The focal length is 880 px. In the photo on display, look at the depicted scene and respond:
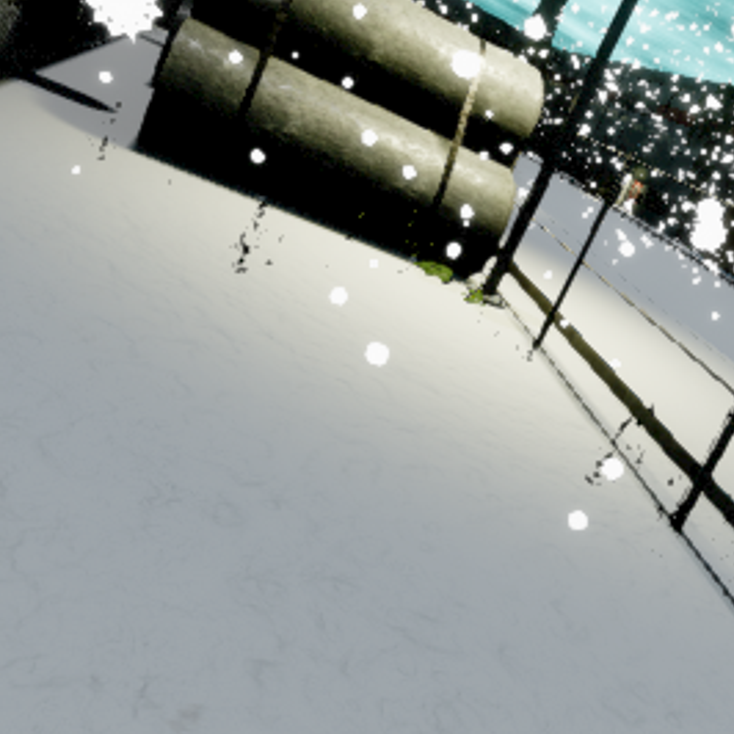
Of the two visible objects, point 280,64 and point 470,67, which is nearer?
point 470,67

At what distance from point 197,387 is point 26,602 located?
2.82 metres

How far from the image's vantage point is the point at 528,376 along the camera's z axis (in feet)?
36.3

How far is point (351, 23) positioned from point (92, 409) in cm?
964

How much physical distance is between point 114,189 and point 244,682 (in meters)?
7.98

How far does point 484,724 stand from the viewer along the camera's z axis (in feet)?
15.2

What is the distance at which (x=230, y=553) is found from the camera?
5239 millimetres

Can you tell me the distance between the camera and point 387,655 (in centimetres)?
487

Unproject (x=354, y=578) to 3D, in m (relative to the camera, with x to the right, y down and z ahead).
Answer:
(-0.02, 1.24, 5.46)

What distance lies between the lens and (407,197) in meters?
13.9

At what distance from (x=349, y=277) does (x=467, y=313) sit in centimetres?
198

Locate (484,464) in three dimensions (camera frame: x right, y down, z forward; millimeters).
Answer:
(1072, 858, 7820)

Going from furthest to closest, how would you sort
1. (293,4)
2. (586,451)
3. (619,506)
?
(293,4), (586,451), (619,506)

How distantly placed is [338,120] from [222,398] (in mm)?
7693

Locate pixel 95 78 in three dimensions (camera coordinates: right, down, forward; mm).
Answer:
(-4794, -5356, 17461)

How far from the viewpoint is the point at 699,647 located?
624 centimetres

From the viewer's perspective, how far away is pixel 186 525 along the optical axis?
17.5 ft

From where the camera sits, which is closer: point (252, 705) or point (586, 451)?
point (252, 705)

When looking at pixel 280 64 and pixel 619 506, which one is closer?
pixel 619 506

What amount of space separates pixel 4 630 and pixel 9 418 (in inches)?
71.8

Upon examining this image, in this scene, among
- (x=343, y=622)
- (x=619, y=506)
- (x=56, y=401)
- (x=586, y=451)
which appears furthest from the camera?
(x=586, y=451)

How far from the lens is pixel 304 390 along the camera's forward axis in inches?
307

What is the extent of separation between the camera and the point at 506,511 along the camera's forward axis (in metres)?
7.10
